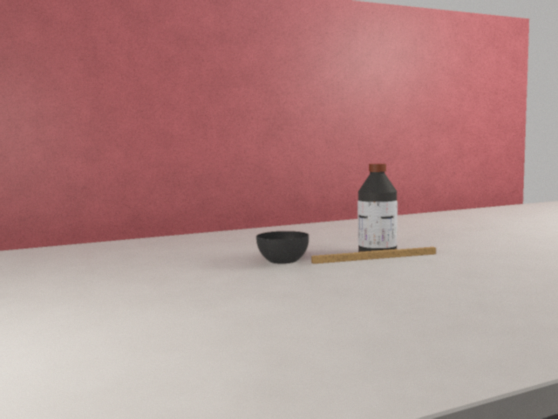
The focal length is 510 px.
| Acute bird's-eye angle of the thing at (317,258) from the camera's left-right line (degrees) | 13 |
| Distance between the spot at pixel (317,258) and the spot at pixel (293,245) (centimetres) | 4.8 |
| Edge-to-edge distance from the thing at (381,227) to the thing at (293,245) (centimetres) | 9.6 |
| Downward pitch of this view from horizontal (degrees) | 7 |
